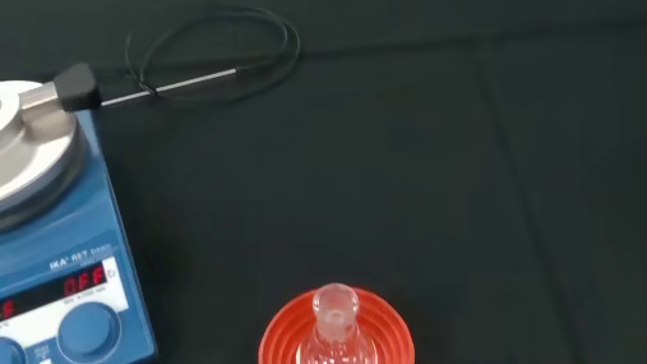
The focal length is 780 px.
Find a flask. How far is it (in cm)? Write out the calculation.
Position in the image: (334, 345)
Edges: (306, 339), (371, 339)
Apparent size = 371 − 306 = 65 px
Real size ≈ 4.0 cm
Distance from the camera = focal length × real size ÷ apparent size = 780 × 4.0 ÷ 65 = 48.0 cm
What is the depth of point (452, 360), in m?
0.518
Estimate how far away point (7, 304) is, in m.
0.527
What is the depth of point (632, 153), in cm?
64.3
